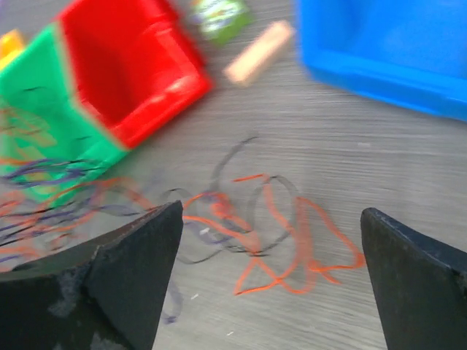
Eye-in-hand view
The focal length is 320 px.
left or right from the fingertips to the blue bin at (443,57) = right
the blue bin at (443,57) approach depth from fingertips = 6.3 in
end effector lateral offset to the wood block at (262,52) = left: 0.5 in
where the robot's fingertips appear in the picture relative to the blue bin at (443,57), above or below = below
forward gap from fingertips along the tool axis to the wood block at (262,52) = 8.6 in
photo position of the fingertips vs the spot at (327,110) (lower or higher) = lower
